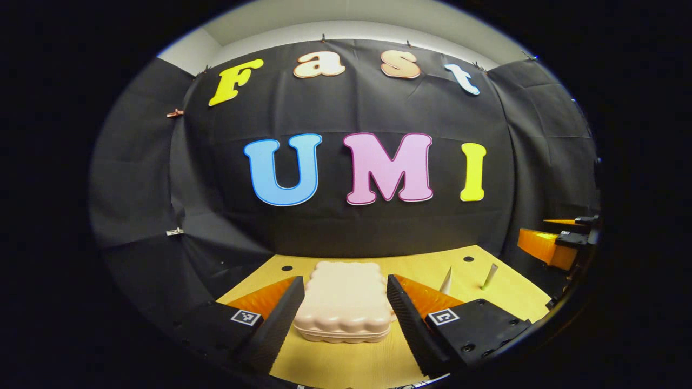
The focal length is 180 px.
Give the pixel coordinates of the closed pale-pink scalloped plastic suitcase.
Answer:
(344,302)

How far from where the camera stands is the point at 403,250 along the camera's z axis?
742 millimetres

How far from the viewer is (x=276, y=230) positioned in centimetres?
73.6

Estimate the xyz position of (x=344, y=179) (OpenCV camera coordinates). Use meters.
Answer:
(-0.003, -0.085, 0.660)

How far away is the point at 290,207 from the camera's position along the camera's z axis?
0.699 metres

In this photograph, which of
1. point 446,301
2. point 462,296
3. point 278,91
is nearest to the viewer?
point 446,301

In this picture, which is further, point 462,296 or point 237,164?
point 237,164

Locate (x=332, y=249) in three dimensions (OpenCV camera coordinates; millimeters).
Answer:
(-58, 263, 754)

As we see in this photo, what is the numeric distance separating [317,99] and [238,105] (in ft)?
1.270

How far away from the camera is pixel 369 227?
2.343 ft

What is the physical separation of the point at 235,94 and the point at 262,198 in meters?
0.612

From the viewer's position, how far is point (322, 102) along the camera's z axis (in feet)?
1.954

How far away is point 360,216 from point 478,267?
58.4 cm

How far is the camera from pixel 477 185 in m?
0.621

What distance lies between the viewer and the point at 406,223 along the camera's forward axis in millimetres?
702

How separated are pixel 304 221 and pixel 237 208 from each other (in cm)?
33.5

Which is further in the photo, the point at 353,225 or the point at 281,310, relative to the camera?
the point at 353,225

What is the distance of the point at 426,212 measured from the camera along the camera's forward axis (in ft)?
2.236
